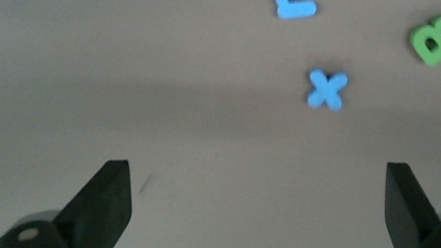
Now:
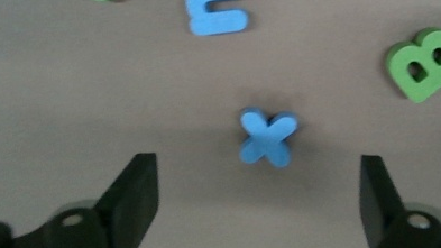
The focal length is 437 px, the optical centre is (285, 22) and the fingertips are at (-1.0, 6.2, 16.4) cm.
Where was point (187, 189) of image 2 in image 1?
[270, 124]
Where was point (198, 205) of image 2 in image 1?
[276, 137]
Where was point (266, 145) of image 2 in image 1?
[326, 94]
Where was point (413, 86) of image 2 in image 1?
[428, 55]
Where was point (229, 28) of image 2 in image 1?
[304, 13]
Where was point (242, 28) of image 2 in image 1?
[313, 13]
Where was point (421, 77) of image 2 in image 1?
[434, 49]
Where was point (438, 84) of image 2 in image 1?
out of view
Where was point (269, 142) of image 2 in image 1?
[328, 92]
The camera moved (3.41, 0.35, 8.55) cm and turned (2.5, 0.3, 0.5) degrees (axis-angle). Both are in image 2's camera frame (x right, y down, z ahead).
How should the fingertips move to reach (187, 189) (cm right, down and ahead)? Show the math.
In image 1: (270, 124)
Lens distortion: small
Corrected for the turn = (270, 124) rotated by (-2.5, -0.3, -0.5) degrees = (269, 144)
Disparity in x = 269 − 187 = 82 px
Pixels from centre = 269 − 285 = -16 px
Depth = (focal length × move right − pixels from centre × move ahead) ÷ disparity = (437 × 3.41 − (-16) × 8.55) ÷ 82 = (1490.17 − (-136.8)) ÷ 82 = 1626.97 ÷ 82 = 19.8 cm
Right of the camera = (x − centre x) × depth ÷ focal length = (187 − 285) × 19.8 ÷ 437 = -4.4 cm
Down from the camera = (y − centre y) × depth ÷ focal length = (189 − 22) × 19.8 ÷ 437 = 7.6 cm
From the fingertips = (right, down, depth) − fingertips = (-4.4, 7.6, 19.8) − (-1.0, 6.2, 16.4) = (-3.4, 1.4, 3.4) cm
Between the fingers? no
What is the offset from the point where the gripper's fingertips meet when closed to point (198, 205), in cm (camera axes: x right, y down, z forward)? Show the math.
In image 1: (276, 137)
Lens distortion: small
Corrected for the turn = (276, 137) rotated by (-2.5, -0.3, -0.5) degrees = (275, 158)
Disparity in x = 275 − 198 = 77 px
Pixels from centre = 275 − 285 = -10 px
Depth = (focal length × move right − pixels from centre × move ahead) ÷ disparity = (437 × 3.41 − (-10) × 8.55) ÷ 77 = (1490.17 − (-85.5)) ÷ 77 = 1575.67 ÷ 77 = 20.5 cm
Right of the camera = (x − centre x) × depth ÷ focal length = (198 − 285) × 20.5 ÷ 437 = -4.1 cm
Down from the camera = (y − centre y) × depth ÷ focal length = (205 − 22) × 20.5 ÷ 437 = 8.6 cm
From the fingertips = (right, down, depth) − fingertips = (-4.1, 8.6, 20.5) − (-1.0, 6.2, 16.4) = (-3.1, 2.4, 4.1) cm
Between the fingers? no
